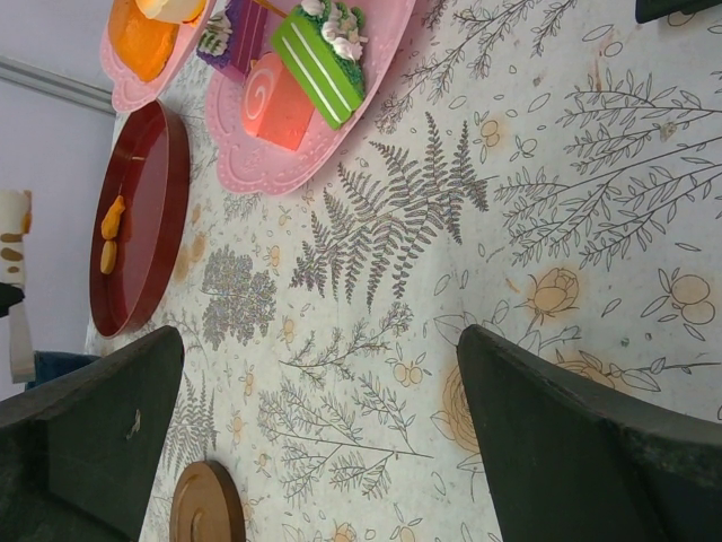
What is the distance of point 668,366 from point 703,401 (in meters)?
0.014

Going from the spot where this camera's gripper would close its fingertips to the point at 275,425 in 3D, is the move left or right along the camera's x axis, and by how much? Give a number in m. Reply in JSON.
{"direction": "left", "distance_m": 0.045}

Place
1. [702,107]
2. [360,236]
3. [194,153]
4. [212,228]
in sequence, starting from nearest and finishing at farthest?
[702,107] < [360,236] < [212,228] < [194,153]

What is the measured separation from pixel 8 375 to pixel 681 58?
34.57 inches

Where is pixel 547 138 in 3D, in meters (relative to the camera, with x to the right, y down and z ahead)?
(0.077, -0.055, 0.210)

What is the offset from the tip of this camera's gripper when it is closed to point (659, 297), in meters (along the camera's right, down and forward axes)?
(0.112, -0.011, 0.022)

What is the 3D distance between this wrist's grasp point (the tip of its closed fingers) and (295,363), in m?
0.176

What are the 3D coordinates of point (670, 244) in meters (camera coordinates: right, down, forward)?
(0.103, -0.009, 0.171)

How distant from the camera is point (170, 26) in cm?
28.0

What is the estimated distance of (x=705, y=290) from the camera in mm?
162

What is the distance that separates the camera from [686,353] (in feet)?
0.533

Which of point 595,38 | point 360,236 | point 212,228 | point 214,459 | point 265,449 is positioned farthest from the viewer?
point 212,228

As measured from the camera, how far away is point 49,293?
2.486ft

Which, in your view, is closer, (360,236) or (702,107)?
(702,107)

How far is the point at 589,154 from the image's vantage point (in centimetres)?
19.6

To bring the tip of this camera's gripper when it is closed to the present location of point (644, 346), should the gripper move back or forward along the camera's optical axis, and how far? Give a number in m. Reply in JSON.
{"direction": "forward", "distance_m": 0.023}

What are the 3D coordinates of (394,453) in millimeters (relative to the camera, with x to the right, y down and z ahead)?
(16, 91, 244)

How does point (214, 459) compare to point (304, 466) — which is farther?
point (214, 459)

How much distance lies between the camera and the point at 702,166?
0.551 feet

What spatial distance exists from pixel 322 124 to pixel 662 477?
0.980 ft

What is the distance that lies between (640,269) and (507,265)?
51mm

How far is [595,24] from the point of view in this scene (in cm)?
20.2

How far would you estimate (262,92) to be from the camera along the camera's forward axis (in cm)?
32.6

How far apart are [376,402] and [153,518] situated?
325 mm

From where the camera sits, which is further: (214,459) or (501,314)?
(214,459)

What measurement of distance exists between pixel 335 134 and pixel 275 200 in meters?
0.082

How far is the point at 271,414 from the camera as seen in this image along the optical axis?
0.328 meters
